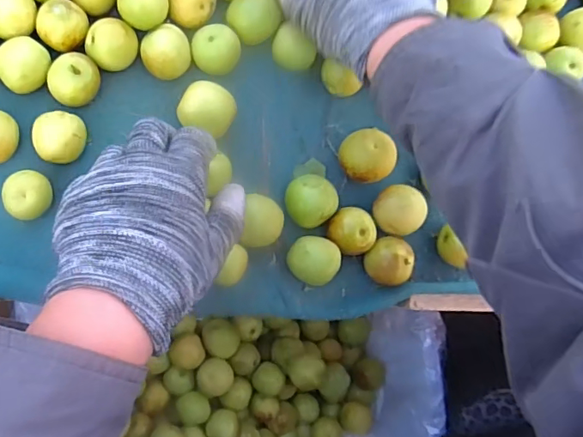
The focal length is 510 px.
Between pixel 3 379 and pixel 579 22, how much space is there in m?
0.496

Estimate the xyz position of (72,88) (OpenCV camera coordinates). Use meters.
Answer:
(-0.154, -0.092, 0.338)

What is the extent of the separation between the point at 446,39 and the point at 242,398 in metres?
0.419

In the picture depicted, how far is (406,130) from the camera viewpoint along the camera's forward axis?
1.017 ft

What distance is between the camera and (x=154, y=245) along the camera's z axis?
23.4 cm

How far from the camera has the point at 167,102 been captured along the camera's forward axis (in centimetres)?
38.5

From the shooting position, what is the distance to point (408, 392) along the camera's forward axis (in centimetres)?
60.4

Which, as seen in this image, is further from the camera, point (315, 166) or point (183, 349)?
point (183, 349)

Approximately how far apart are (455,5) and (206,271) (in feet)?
1.055

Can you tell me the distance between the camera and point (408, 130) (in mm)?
308

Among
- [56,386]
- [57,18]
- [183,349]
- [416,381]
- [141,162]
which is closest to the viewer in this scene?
[56,386]

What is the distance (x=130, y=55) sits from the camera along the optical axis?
0.362m

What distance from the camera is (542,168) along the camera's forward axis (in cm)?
25.2

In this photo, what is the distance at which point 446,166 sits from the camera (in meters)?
0.292

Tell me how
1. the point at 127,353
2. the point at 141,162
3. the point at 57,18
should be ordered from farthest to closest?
the point at 57,18 > the point at 141,162 > the point at 127,353

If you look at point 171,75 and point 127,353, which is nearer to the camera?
point 127,353

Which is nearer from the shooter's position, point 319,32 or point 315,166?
point 319,32

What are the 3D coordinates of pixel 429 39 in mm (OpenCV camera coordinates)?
(74, -98, 293)

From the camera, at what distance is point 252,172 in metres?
0.398

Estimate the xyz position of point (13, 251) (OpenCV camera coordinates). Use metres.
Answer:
(-0.202, 0.024, 0.346)

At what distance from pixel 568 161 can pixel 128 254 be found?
201mm

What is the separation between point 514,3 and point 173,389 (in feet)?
1.582

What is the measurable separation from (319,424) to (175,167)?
0.478m
